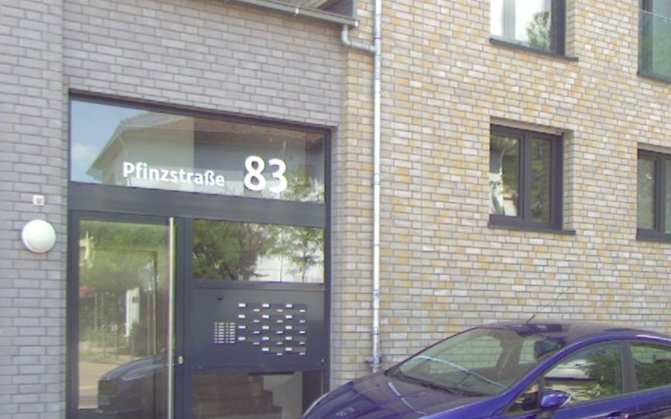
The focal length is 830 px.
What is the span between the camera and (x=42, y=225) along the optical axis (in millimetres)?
7252

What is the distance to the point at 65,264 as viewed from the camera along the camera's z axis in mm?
7543

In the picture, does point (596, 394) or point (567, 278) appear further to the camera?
point (567, 278)

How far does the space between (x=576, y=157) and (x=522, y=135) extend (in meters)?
0.79

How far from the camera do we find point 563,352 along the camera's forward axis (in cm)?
592

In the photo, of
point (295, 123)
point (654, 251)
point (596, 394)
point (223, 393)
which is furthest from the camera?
point (654, 251)

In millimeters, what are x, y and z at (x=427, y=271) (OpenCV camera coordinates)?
(1045, 682, 9384)

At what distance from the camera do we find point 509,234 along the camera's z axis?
10.1 metres

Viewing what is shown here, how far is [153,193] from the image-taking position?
8048 mm

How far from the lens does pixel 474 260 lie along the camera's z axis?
9744 millimetres

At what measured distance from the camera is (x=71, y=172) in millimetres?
9294

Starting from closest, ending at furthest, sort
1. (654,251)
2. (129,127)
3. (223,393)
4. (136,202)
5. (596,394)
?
(596,394)
(136,202)
(129,127)
(223,393)
(654,251)

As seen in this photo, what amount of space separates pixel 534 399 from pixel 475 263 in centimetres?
422

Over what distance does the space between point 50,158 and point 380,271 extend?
11.8 feet

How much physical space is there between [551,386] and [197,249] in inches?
320

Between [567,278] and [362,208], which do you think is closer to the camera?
[362,208]

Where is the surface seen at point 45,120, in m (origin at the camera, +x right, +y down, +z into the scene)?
(-2.54, -0.73, 7.40)

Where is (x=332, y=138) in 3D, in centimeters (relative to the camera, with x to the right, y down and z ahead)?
(-3, -72, 912)

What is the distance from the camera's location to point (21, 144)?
286 inches

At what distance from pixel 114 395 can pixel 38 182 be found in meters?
3.18

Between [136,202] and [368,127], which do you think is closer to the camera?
[136,202]

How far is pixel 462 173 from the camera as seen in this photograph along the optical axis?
9.82m

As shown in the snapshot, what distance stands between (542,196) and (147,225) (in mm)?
5109
